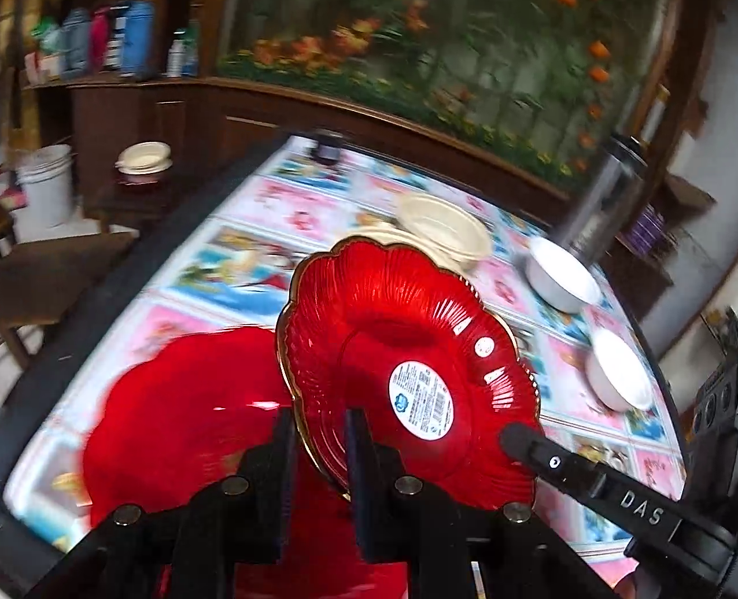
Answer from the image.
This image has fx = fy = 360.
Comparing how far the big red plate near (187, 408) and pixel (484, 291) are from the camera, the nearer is the big red plate near (187, 408).
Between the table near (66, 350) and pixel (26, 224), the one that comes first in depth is the table near (66, 350).
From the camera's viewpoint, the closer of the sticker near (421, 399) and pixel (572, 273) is the sticker near (421, 399).
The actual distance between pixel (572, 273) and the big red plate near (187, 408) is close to 599 millimetres.
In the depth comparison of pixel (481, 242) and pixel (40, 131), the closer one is pixel (481, 242).
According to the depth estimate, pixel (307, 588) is 150 millimetres from the camera.
